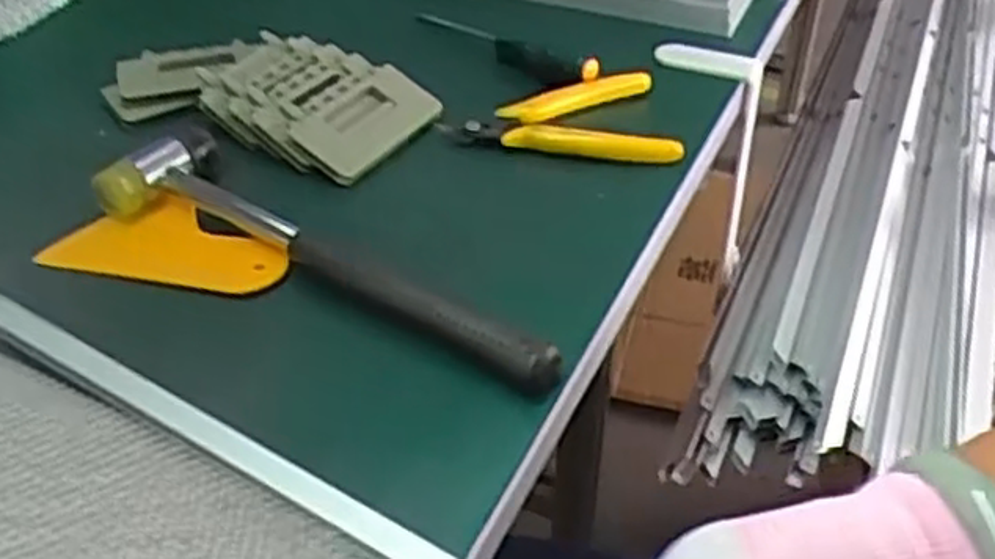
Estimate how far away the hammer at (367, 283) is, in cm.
46.1
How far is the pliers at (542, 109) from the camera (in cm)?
56.1
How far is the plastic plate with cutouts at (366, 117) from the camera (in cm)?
54.2
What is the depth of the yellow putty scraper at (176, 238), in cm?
48.0
